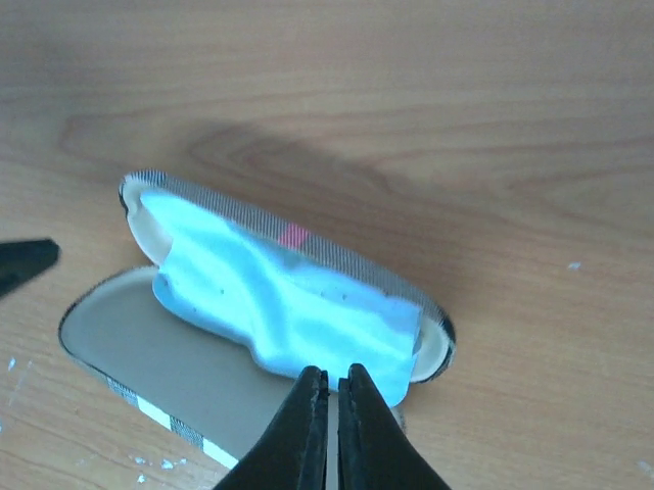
Of point x=228, y=170 and point x=358, y=447, the one with the larger depth is point x=228, y=170.
From the lens, point x=643, y=222 is about 17.0cm away.
The camera depth at point x=359, y=163 is 20.1cm.
The actual distance between point x=180, y=101 and point x=230, y=19 is close to 5.5cm.
By my estimate, point x=180, y=101 is 22.8cm from the camera.
The range from the camera to point x=230, y=19 is 22.7cm.
In this image, the depth of point x=88, y=201 is roughly 23.5cm.
The direct distance between point x=228, y=170 and point x=358, y=447 works out to 18.0cm.
